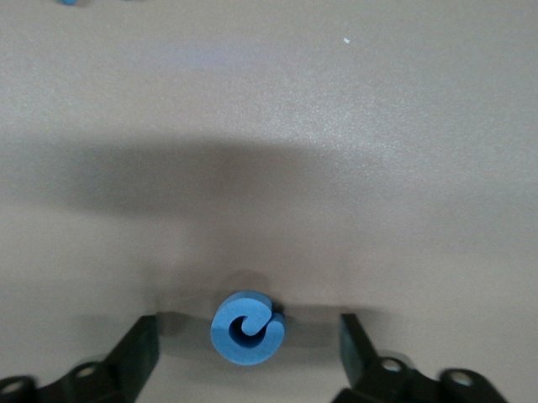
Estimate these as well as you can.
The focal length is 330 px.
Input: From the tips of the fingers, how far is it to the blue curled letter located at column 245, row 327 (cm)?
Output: 2.3
